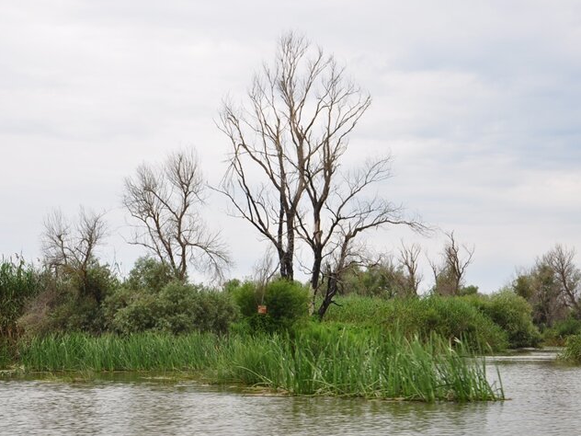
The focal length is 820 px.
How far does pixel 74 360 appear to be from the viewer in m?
23.4

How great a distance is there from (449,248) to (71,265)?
39817 millimetres

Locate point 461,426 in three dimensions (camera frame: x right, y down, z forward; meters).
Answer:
(2.38, 2.89, 11.41)

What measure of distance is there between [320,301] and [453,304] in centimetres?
1150

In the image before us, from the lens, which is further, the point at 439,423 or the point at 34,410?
the point at 34,410

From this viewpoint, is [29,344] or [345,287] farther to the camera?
[345,287]

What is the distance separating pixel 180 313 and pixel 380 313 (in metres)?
11.6

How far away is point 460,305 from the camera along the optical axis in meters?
36.3

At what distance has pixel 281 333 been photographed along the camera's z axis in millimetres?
25320

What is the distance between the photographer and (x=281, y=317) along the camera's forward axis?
28319 millimetres

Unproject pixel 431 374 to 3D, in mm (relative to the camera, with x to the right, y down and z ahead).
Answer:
(2470, 2744, 14374)

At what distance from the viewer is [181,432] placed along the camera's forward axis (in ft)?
37.2

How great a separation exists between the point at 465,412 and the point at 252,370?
6453mm

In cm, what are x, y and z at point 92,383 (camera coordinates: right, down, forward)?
(-477, 398, 1980)

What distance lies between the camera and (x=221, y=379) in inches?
753

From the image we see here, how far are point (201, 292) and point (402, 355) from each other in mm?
15060

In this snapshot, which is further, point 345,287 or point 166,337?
point 345,287

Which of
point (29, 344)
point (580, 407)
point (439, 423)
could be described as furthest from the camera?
point (29, 344)

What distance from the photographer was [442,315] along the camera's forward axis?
35.6 metres

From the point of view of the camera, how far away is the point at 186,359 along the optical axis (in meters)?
22.3

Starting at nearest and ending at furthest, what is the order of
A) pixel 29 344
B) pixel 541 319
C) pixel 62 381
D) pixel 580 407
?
1. pixel 580 407
2. pixel 62 381
3. pixel 29 344
4. pixel 541 319

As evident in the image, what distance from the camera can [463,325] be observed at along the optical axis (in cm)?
3565

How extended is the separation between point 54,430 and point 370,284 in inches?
2055
